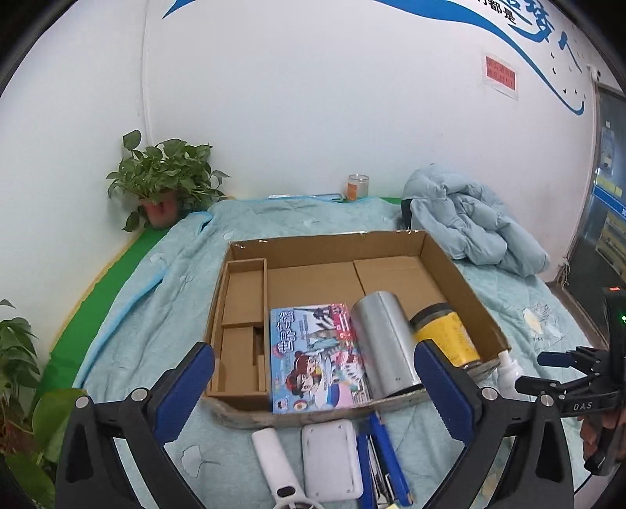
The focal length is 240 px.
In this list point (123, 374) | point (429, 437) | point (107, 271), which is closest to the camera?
point (429, 437)

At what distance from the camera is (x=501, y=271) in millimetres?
538

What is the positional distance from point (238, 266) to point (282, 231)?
284 mm

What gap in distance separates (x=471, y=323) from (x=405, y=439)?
250 millimetres

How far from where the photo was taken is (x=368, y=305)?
34.6cm

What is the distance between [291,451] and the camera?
241 mm

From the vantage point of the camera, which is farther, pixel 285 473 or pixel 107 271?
pixel 107 271

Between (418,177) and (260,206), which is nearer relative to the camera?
(418,177)

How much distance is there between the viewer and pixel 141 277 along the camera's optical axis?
467 mm

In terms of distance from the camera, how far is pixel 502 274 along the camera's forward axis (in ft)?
1.717

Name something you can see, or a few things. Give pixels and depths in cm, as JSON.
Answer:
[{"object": "blanket", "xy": [164, 282], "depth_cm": 46.2}, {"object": "cardboard box", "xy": [458, 274], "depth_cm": 41.7}, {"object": "can", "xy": [385, 349], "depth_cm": 29.1}, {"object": "yellow jar", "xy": [446, 337], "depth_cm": 28.6}]

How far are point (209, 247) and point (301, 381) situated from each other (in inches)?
18.62

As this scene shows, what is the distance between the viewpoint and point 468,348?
0.264m

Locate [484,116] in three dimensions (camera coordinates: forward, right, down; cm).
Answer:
(74.4, 80.6, -72.9)

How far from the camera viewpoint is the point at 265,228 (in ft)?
2.368

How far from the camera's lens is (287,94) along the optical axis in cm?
69.3

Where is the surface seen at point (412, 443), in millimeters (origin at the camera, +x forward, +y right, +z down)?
(240, 131, 229)

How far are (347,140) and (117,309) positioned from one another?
2.973 ft
